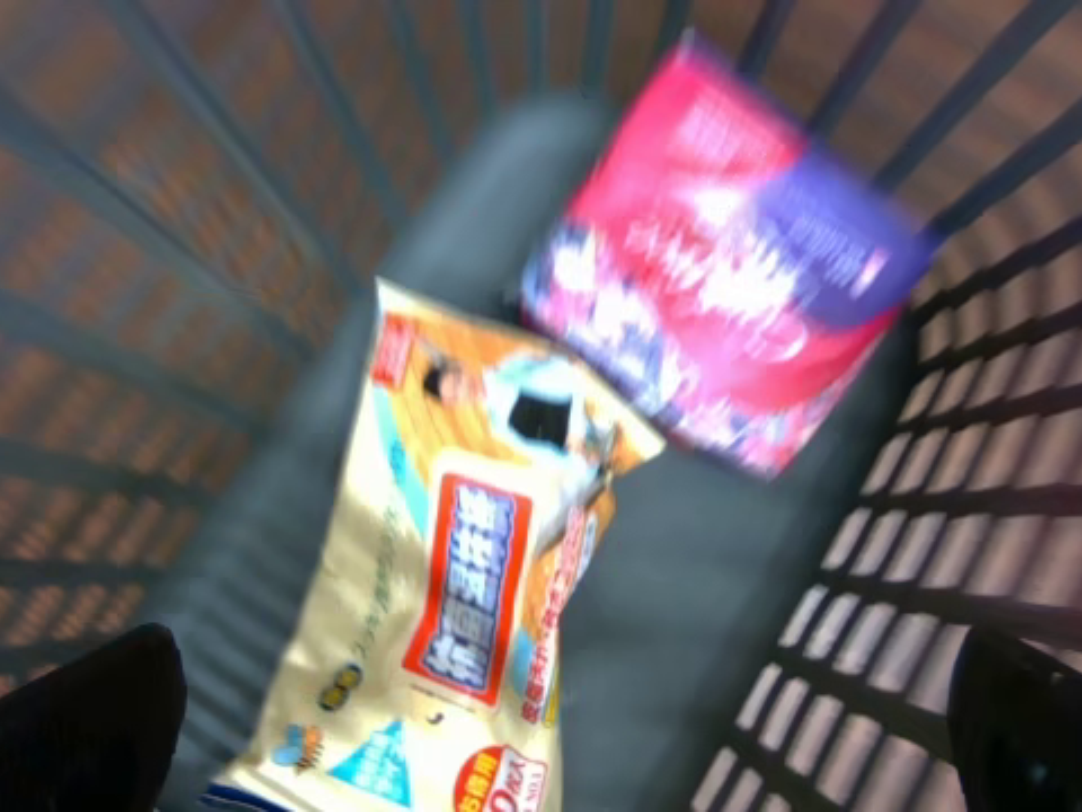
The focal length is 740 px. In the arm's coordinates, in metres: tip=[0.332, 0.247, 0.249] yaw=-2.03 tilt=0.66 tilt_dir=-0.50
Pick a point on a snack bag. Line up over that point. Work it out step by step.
Snack bag: at (722, 274)
Going straight down, the gripper lands at: (533, 595)
Error right in the image ≈ 0.069 m
Error up in the image ≈ 0.119 m
Image right, in the arm's axes = (cos(yaw), sin(yaw)) = (cos(-2.03), sin(-2.03)) = (-0.443, -0.896)
Image up, in the arm's axes = (-sin(yaw), cos(yaw)) = (0.896, -0.443)
Move = error right × image right + error up × image up = 0.069 × (-0.443, -0.896) + 0.119 × (0.896, -0.443) = (0.076, -0.115) m
Goal = tip + move = (0.332, 0.247) + (0.076, -0.115) = (0.408, 0.132) m
Length of the move = √(0.076² + (-0.115)²) = 0.138 m
Lined up before moving (within 0.02 m)? 0.138 ≥ 0.02, so no
